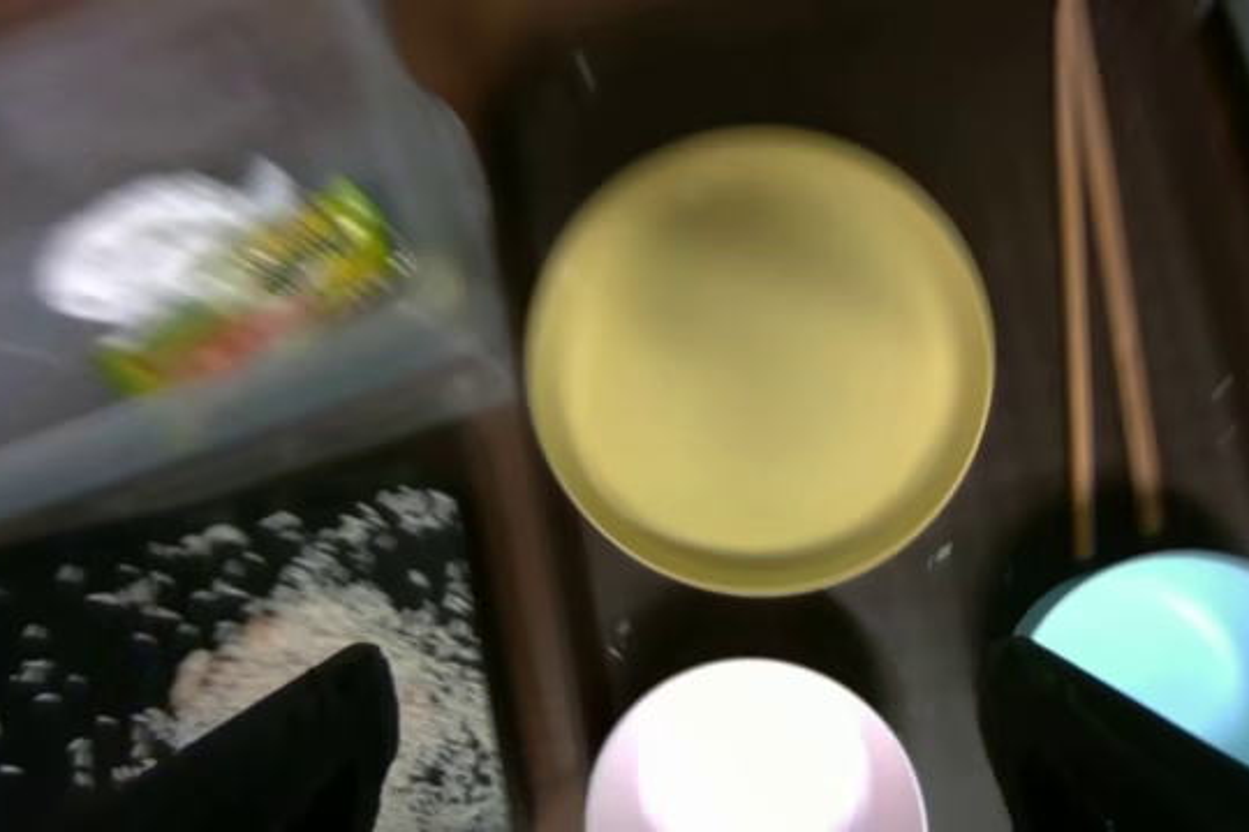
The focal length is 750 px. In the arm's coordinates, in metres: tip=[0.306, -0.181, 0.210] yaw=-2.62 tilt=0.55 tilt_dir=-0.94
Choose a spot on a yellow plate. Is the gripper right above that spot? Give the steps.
Yellow plate: at (759, 338)
Where the gripper would land: (713, 544)
Gap right in the picture ≈ 0.020 m
Gap up in the picture ≈ 0.087 m
Picture right, in the arm's axes = (cos(yaw), sin(yaw)) = (cos(-2.62), sin(-2.62)) = (-0.867, -0.498)
Picture up, in the arm's axes = (-sin(yaw), cos(yaw)) = (0.498, -0.867)
Move = gap right × picture right + gap up × picture up = 0.020 × (-0.867, -0.498) + 0.087 × (0.498, -0.867) = (0.026, -0.085) m
Goal = tip + move = (0.306, -0.181) + (0.026, -0.085) = (0.332, -0.266) m
Length of the move = √(0.026² + (-0.085)²) = 0.089 m
Lined up (within 0.02 m)? 0.089 ≥ 0.02, so no
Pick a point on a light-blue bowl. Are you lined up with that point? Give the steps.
Light-blue bowl: at (1187, 625)
Where the gripper would land: (713, 544)
Gap right in the picture ≈ 0.186 m
Gap up in the picture ≈ -0.028 m
Picture right, in the arm's axes = (cos(yaw), sin(yaw)) = (cos(-2.62), sin(-2.62)) = (-0.867, -0.498)
Picture up, in the arm's axes = (-sin(yaw), cos(yaw)) = (0.498, -0.867)
Move = gap right × picture right + gap up × picture up = 0.186 × (-0.867, -0.498) + (-0.028) × (0.498, -0.867) = (-0.175, -0.068) m
Goal = tip + move = (0.306, -0.181) + (-0.175, -0.068) = (0.131, -0.249) m
Length of the move = √((-0.175)² + (-0.068)²) = 0.188 m
Lined up (within 0.02 m)? 0.188 ≥ 0.02, so no
